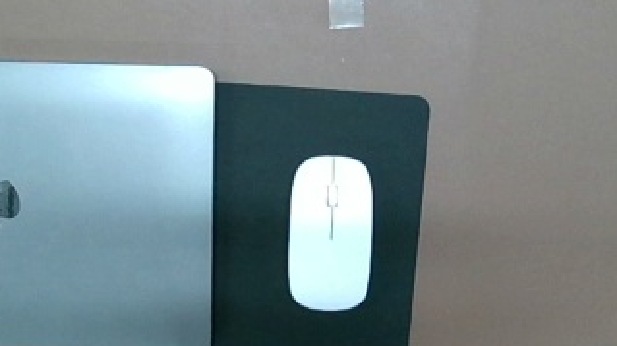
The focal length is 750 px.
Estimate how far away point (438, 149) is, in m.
0.532
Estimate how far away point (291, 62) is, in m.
0.528
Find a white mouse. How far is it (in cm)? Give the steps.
Pixel: (331, 188)
Opposite edges: (330, 155), (330, 310)
Size in pixels = 310 - 155 = 155 px
Actual size ≈ 11.3 cm
Distance = focal length * actual size / size in pixels = 750 * 11.3 / 155 = 54.7 cm
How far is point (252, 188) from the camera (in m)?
0.539
